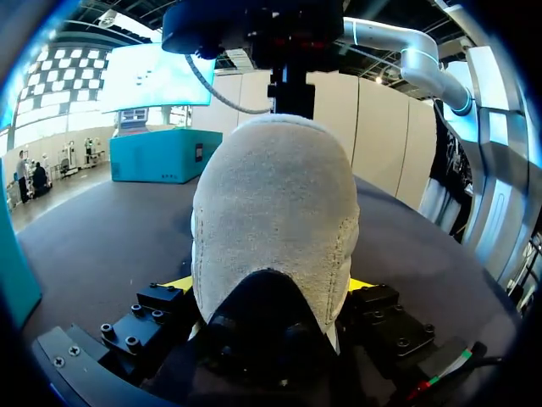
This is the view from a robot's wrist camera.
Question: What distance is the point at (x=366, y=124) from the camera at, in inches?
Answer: 72.0 in

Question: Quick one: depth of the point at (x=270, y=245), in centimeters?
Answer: 6.9 cm

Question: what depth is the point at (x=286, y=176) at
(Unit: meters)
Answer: 0.070 m

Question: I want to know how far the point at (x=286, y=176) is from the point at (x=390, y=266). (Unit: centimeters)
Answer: 19.2 cm

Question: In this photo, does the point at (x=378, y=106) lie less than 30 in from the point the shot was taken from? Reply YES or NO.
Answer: NO

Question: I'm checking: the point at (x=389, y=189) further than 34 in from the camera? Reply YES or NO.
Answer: YES

